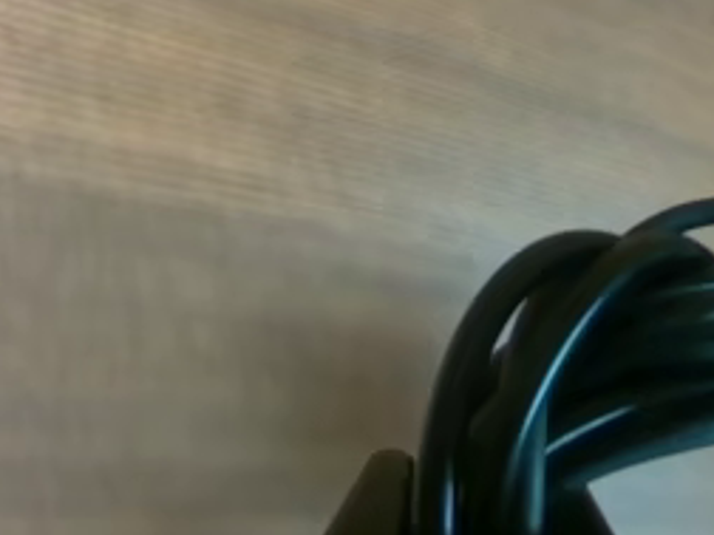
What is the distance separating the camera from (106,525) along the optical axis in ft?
0.78

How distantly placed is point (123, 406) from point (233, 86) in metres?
0.09

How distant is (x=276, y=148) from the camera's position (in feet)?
0.82

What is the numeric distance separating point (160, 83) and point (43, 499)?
10.3 centimetres

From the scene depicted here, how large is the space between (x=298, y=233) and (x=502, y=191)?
0.07m

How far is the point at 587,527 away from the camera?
7.6 centimetres

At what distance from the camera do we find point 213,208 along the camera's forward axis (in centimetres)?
24.5

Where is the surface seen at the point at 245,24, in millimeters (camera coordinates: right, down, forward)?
(-29, -65, 245)

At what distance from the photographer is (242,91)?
0.25 meters

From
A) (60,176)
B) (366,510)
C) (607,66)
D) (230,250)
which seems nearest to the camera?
(366,510)

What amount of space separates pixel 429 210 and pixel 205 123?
72 mm

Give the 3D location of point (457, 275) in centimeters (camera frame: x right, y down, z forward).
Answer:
(3.1, 0.2, 28.0)

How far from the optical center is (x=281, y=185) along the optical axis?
25.3 centimetres

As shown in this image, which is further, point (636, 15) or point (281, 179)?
point (636, 15)

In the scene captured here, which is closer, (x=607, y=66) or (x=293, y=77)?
(x=293, y=77)

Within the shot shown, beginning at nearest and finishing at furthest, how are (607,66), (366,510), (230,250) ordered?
(366,510) → (230,250) → (607,66)

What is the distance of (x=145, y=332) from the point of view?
0.24 m

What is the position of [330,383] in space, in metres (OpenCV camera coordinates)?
(-0.007, 0.032, 0.263)

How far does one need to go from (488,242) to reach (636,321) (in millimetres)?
195

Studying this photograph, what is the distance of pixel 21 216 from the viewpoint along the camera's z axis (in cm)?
22.4

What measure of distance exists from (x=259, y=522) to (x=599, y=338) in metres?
0.18

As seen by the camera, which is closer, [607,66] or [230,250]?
[230,250]

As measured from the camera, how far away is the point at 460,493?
0.283 ft
